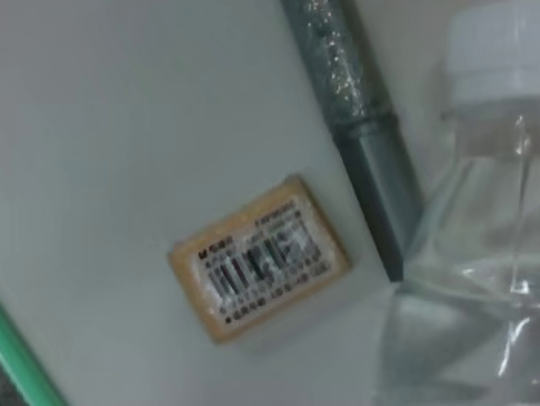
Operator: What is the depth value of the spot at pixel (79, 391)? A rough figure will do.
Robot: About 20 cm.
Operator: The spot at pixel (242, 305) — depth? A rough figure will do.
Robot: 19 cm, roughly.
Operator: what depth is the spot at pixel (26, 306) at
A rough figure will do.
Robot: About 20 cm from the camera.
